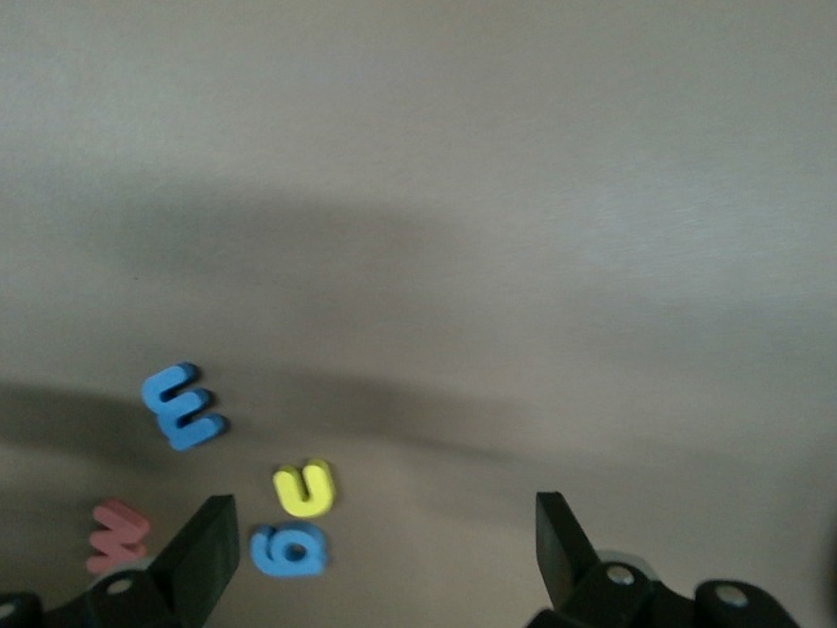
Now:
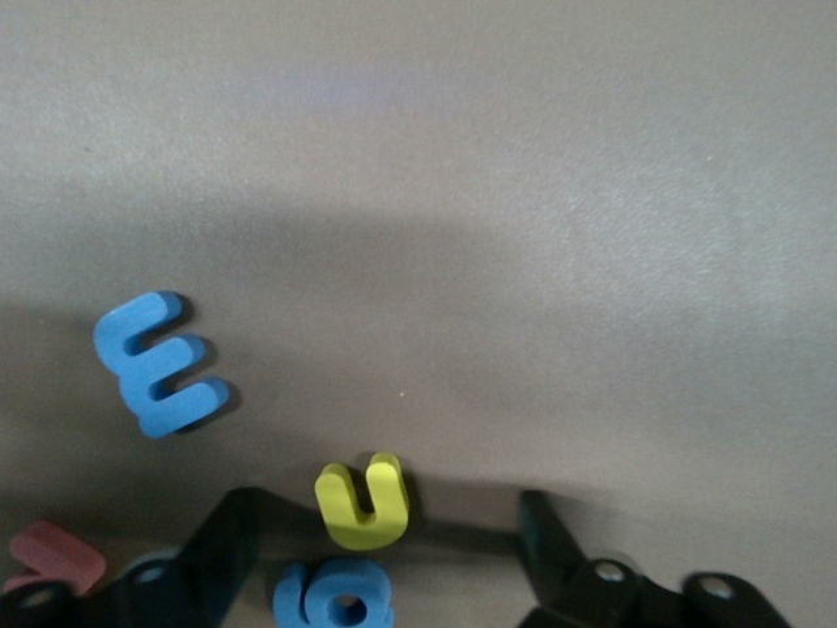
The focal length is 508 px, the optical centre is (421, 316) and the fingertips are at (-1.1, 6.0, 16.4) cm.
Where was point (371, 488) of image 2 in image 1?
[307, 480]
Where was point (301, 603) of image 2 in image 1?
[268, 548]
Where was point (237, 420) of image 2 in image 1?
[228, 438]
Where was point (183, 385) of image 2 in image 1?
[195, 418]
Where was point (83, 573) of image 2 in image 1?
[136, 529]
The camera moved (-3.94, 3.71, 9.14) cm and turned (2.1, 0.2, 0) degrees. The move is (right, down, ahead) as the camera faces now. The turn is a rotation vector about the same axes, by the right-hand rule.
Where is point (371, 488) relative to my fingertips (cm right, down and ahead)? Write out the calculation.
Match in image 1: (307, 480)
Lens distortion: small
Corrected for the turn = (307, 480) rotated by (-2.1, -0.2, 0) degrees = (304, 501)
Disparity in x = 304 − 371 = -67 px
Pixels from centre = 304 − 421 = -117 px
Depth = (focal length × move right − pixels from centre × move ahead) / disparity = (508 × (-3.94) − (-117) × 9.14) / (-67) = (-2001.52 − (-1069.38)) / (-67) = -932.14 / (-67) = 13.9 cm
Right of the camera = (x − centre x) × depth / focal length = (371 − 421) × 13.9 / 508 = -1.4 cm
Down from the camera = (y − centre y) × depth / focal length = (488 − 316) × 13.9 / 508 = 4.7 cm
From the fingertips = (right, down, depth) − fingertips = (-1.4, 4.7, 13.9) − (-1.1, 6.0, 16.4) = (-0.3, -1.3, -2.5) cm
Between the fingers? maybe
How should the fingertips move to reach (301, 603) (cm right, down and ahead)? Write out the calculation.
Match in image 1: (268, 548)
Lens distortion: small
Corrected for the turn = (268, 548) rotated by (-2.1, -0.2, 0) degrees = (263, 571)
Disparity in x = 263 − 301 = -38 px
Pixels from centre = 263 − 421 = -158 px
Depth = (focal length × move right − pixels from centre × move ahead) / disparity = (508 × (-3.94) − (-158) × 9.14) / (-38) = (-2001.52 − (-1444.12)) / (-38) = -557.4 / (-38) = 14.7 cm
Right of the camera = (x − centre x) × depth / focal length = (301 − 421) × 14.7 / 508 = -3.5 cm
Down from the camera = (y − centre y) × depth / focal length = (603 − 316) × 14.7 / 508 = 8.3 cm
From the fingertips = (right, down, depth) − fingertips = (-3.5, 8.3, 14.7) − (-1.1, 6.0, 16.4) = (-2.4, 2.3, -1.7) cm
Between the fingers? no
